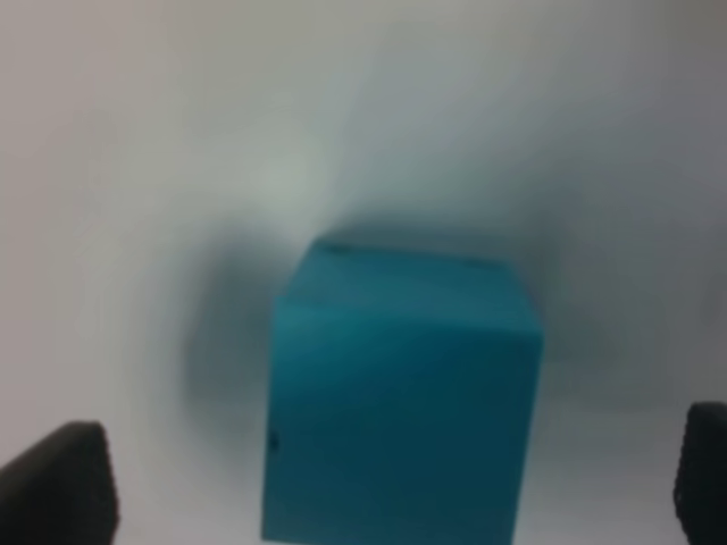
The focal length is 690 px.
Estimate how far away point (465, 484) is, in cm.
10.4
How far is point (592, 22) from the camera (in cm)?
12.3
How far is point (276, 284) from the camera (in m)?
0.14
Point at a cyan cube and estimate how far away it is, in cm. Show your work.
Pixel: (407, 352)
Endpoints: (270, 389), (531, 416)
Apparent size = sqrt((531 - 270)^2 + (416 - 389)^2) = 262 px
Physical size: about 3.8 cm
Distance from the camera = focal length * physical size / apparent size = 690 * 3.8 / 262 = 10.0 cm
